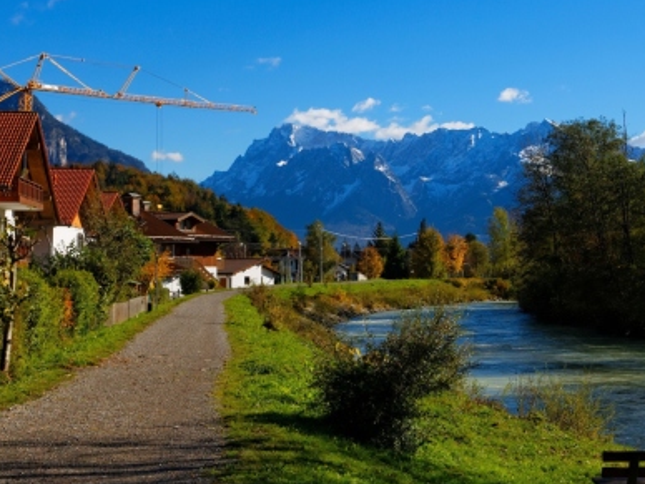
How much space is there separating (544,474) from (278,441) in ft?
15.3

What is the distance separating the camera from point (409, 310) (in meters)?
15.6

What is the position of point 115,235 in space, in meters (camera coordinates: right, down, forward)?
(-9.55, -0.35, 44.67)

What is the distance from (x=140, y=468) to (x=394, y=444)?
4.31m

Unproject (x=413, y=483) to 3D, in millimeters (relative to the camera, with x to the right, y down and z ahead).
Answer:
(1262, 3318, 12963)

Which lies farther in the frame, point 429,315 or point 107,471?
point 429,315

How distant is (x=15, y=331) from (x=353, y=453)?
1008 centimetres

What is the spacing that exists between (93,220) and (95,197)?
289cm

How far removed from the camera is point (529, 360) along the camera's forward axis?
3826 cm

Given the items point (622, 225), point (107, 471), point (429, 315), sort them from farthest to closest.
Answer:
point (622, 225)
point (429, 315)
point (107, 471)

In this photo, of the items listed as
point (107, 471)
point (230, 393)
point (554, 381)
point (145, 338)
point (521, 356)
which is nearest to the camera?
point (107, 471)

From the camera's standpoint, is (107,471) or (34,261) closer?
(107,471)

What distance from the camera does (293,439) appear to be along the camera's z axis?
13868 millimetres

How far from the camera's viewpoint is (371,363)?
1478cm

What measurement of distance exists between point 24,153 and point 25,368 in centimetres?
1489

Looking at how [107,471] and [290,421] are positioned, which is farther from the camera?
[290,421]

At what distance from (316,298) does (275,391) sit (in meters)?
57.7

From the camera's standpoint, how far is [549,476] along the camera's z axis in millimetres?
15186

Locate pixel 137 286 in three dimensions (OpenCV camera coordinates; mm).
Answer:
(-10154, 2436, 53119)

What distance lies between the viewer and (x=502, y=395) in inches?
1076

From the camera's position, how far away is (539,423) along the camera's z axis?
20873 millimetres

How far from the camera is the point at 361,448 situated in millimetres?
14227

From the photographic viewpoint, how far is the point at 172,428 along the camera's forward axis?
14950mm
